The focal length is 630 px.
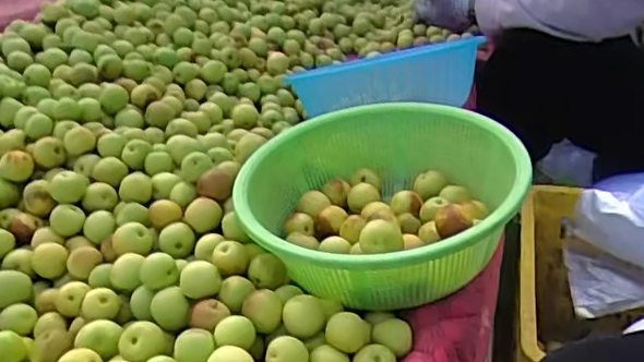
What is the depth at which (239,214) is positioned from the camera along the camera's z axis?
0.582 meters

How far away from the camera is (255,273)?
56.5cm

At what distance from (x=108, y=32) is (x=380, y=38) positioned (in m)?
0.691

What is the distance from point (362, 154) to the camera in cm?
77.0

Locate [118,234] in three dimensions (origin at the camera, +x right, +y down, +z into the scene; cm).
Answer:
(-19.5, 5.2, 60.6)

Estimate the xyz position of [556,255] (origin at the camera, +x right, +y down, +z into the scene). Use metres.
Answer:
(0.364, 0.116, 0.984)

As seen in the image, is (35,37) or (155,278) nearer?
(155,278)

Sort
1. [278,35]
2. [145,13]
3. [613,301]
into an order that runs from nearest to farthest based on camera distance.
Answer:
[613,301] < [145,13] < [278,35]

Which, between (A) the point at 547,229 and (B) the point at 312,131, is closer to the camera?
(B) the point at 312,131

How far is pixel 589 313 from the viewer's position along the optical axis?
88.0 cm

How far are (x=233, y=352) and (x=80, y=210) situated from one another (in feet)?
0.904

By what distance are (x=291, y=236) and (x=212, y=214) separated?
8.2 cm

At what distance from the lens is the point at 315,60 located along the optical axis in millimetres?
1307

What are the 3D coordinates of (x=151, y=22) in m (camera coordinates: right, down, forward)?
(-0.322, -0.299, 1.194)

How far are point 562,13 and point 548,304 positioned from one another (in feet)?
1.530

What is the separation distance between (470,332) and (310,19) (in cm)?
113.8

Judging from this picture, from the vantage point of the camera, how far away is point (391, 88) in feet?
3.052

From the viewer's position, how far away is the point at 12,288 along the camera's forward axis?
588mm

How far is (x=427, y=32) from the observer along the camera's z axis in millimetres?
1497

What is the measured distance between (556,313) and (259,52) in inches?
27.52

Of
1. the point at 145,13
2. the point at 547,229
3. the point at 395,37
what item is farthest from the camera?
the point at 395,37

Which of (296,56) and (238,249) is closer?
(238,249)

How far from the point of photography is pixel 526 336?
2.244 feet
